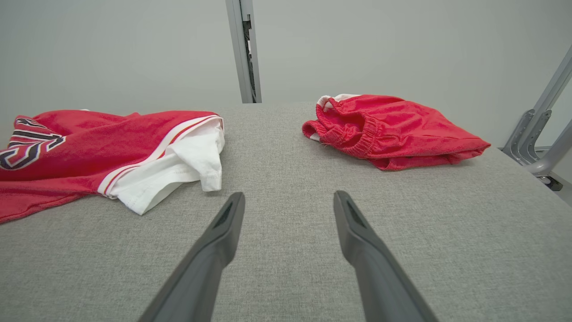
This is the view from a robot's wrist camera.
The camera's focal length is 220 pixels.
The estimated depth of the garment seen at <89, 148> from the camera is 213 millimeters.
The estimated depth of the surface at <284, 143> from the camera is 283 millimeters.
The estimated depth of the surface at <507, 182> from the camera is 239 millimeters.
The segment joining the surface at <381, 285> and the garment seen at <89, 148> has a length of 274 millimeters.
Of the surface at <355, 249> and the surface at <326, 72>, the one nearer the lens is the surface at <355, 249>.
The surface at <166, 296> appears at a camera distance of 57 millimeters.
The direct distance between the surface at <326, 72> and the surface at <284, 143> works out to 357 millimeters.
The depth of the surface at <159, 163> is 217 millimeters.
